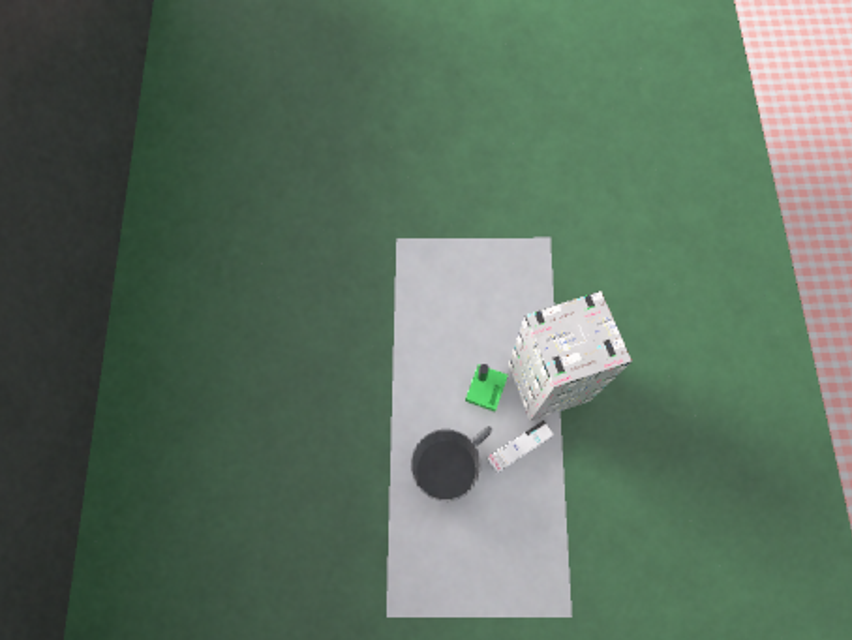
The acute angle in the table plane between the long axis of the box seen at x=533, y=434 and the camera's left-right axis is 32 degrees.
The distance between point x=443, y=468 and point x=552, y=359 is 290 mm.
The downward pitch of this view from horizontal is 71 degrees.
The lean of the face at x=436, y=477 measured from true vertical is 90 degrees.
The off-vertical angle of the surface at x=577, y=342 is 90 degrees.
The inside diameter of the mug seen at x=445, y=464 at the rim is 95 mm.
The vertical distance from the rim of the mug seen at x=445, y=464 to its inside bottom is 85 mm.
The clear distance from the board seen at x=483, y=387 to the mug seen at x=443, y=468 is 40 mm.
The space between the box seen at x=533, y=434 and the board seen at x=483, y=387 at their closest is 53 mm.
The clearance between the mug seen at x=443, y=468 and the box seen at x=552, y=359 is 66 mm.
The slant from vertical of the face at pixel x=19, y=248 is 0 degrees.
